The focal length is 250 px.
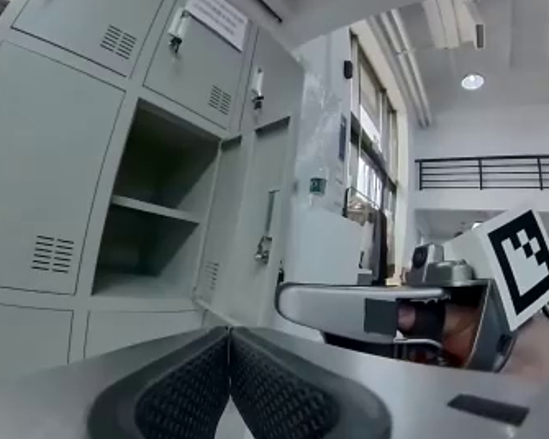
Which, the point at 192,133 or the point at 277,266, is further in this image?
the point at 192,133

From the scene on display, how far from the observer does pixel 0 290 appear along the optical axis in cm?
24.6

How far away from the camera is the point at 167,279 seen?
2.211 ft

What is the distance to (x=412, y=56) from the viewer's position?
4.398 meters

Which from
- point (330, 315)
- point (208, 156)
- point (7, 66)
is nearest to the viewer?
point (330, 315)

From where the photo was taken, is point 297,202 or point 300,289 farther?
point 297,202

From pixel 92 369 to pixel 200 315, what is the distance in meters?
0.574

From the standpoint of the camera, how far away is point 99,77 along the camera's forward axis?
0.355 meters

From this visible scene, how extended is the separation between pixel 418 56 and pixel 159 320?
655.4 cm

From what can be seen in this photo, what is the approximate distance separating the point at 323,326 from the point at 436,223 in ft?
23.911

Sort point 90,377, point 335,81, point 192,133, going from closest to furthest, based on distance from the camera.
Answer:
1. point 90,377
2. point 192,133
3. point 335,81

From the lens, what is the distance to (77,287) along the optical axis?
1.165 ft

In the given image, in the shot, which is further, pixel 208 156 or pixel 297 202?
pixel 297 202

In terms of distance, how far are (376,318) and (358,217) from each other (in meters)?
2.473

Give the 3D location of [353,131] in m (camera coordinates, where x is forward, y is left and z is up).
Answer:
(3.392, -1.134, 1.213)

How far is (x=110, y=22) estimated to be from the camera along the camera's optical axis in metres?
0.350

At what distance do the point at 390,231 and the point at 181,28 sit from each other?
9.076 feet

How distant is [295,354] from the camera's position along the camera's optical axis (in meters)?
0.088

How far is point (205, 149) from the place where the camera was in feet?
2.201

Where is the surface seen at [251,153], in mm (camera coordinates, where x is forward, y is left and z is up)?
(522, 47, 144)

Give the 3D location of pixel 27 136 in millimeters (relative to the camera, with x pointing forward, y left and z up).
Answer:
(269, 402, 138)

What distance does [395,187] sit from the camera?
571.6 cm

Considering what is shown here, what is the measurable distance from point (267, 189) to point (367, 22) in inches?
191.58
